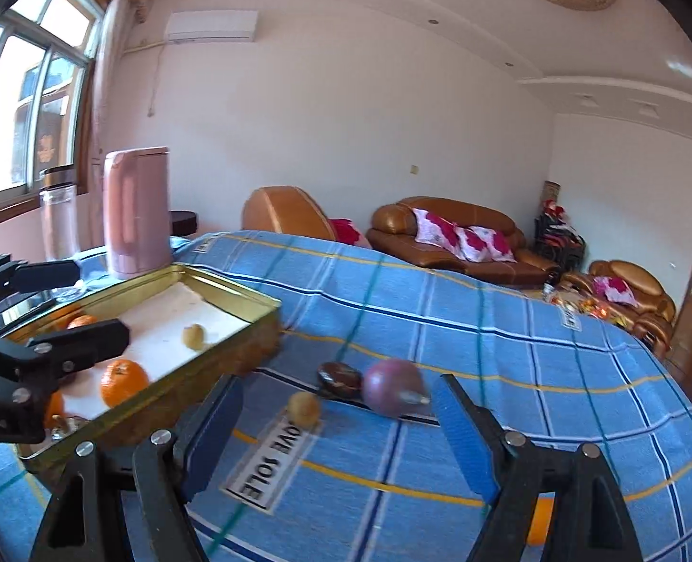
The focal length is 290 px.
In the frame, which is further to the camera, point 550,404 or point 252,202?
point 252,202

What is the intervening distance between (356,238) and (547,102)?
384.8 centimetres

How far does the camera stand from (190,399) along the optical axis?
18.8 cm

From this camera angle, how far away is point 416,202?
8.895ft

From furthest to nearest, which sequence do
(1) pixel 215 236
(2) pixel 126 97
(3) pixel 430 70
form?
1. (3) pixel 430 70
2. (2) pixel 126 97
3. (1) pixel 215 236

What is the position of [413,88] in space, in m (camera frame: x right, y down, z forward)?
(0.686, -1.951, 2.434)

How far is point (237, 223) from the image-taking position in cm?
240.1

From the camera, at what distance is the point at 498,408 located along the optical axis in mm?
234

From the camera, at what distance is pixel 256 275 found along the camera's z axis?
0.426 meters

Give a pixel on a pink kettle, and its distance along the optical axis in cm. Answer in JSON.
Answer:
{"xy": [138, 211], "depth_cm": 38.0}

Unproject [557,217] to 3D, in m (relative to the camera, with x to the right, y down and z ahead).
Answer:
(2.837, -0.896, 3.104)

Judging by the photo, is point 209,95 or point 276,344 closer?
point 276,344

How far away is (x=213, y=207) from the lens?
226.9cm

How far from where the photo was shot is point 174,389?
171 millimetres

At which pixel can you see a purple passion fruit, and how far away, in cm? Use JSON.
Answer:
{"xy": [393, 386], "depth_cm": 21.1}

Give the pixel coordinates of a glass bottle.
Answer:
(59,219)

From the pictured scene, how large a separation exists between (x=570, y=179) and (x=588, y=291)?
195.6cm

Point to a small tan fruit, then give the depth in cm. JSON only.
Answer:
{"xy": [303, 407], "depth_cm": 20.2}

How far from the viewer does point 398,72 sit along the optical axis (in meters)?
2.319

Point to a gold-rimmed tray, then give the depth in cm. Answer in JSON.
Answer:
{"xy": [228, 287], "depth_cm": 32.7}

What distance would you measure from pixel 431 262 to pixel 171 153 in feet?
7.479
